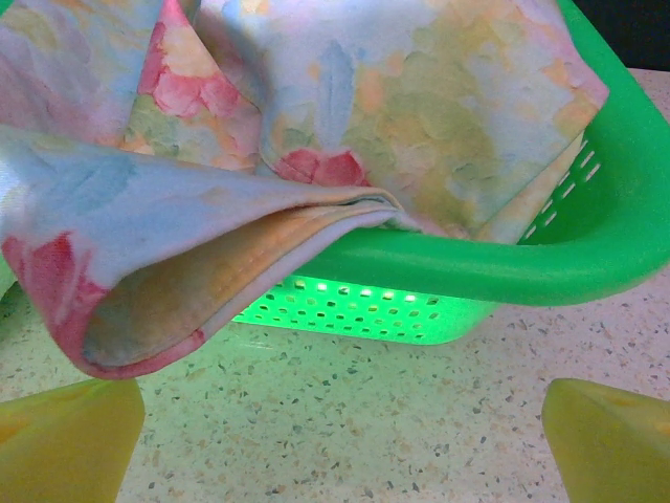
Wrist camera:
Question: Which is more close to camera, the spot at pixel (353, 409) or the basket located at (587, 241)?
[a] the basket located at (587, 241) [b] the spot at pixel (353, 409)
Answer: a

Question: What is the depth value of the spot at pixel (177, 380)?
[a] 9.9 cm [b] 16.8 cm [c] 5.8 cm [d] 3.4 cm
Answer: b

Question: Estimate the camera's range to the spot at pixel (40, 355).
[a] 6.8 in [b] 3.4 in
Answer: a

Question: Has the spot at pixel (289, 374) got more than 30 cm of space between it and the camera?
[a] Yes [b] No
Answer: b

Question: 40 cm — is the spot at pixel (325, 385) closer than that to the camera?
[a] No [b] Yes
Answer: b

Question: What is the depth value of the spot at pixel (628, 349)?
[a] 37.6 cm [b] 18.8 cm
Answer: b

